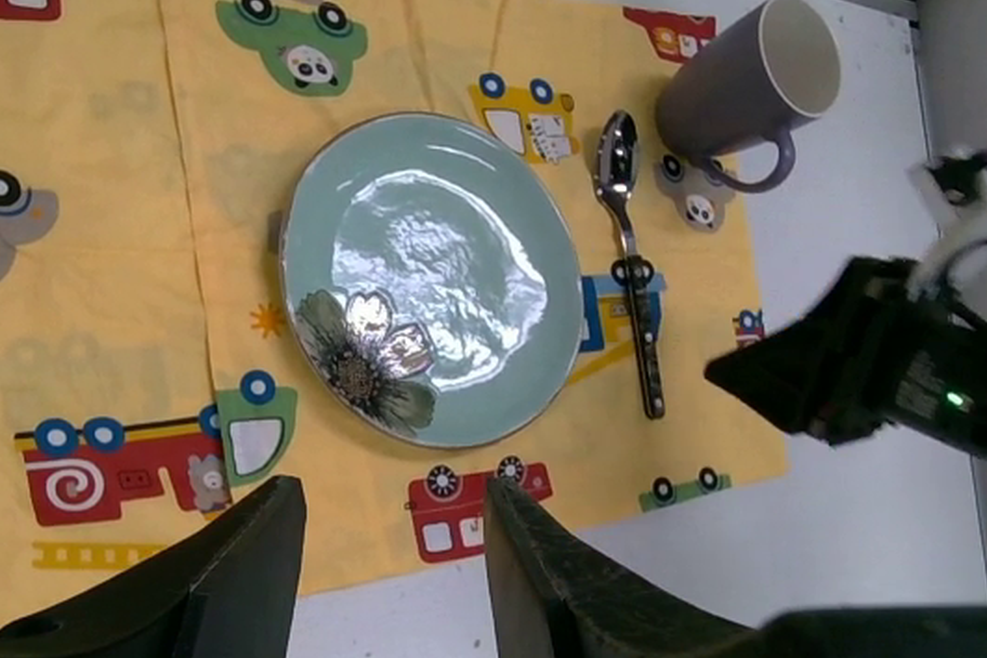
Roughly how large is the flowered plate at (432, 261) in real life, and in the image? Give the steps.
Real span ≈ 19.5 cm
Edges: (336, 138), (526, 423)
Span in pixels = sqrt((526 - 336)^2 + (423 - 138)^2) = 343 px
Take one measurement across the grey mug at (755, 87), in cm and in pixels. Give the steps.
Real span ≈ 8.6 cm
Edges: (701, 52), (807, 122)
Span in pixels = sqrt((807 - 701)^2 + (122 - 52)^2) = 127 px
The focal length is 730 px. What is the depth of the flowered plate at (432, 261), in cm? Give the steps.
Distance from the camera = focal length * real span / span in pixels = 730 * 19.5 / 343 = 41.5 cm
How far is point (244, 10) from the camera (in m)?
0.399
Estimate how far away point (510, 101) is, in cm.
47.6
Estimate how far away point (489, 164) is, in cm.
44.7
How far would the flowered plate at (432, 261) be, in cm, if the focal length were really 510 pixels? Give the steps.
Distance from the camera = focal length * real span / span in pixels = 510 * 19.5 / 343 = 29.0 cm
